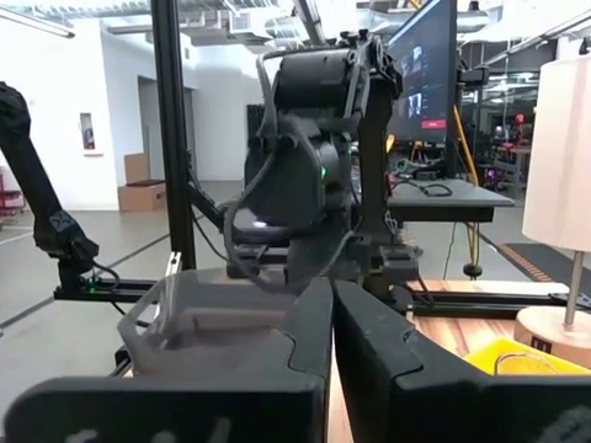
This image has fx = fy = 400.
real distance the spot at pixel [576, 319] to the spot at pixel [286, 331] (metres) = 0.71
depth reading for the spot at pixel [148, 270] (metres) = 3.37
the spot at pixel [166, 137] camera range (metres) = 0.70
